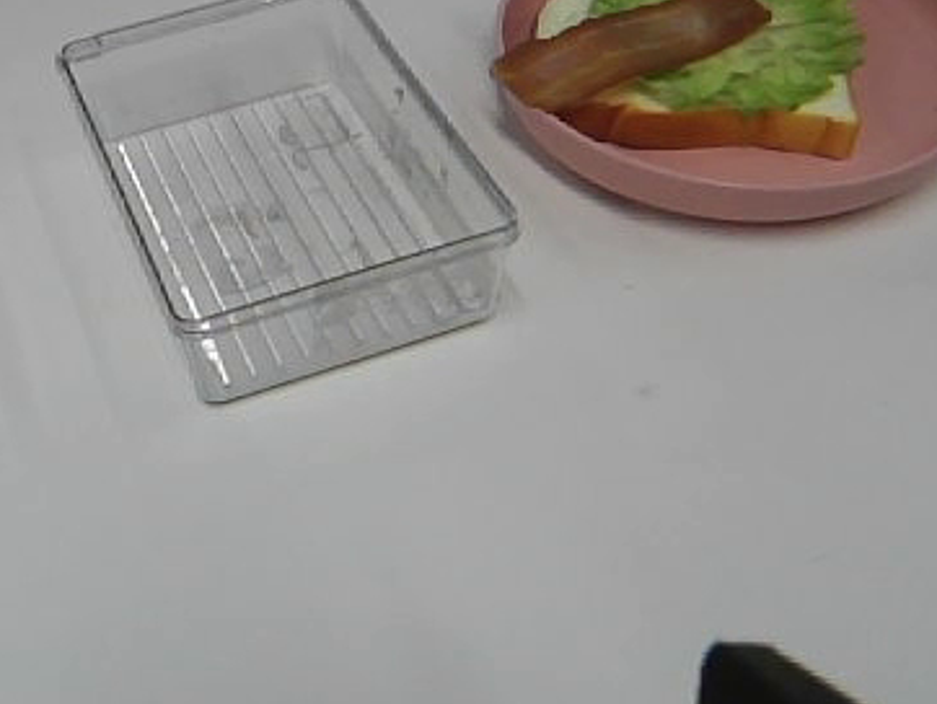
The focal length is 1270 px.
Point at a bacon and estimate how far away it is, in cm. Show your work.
Position in the image: (606, 50)
Edge pixels: (510, 88), (757, 2)
Span in the image = sqrt((757 - 510)**2 + (88 - 2)**2) = 262 px
True span ~ 11.6 cm
Depth = focal length * true span / span in the image = 1270 * 11.6 / 262 = 56.2 cm
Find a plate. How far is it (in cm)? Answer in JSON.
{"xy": [922, 89], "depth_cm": 55.4}
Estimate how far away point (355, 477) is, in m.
0.449
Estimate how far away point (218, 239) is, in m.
0.537
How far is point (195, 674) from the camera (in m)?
0.400
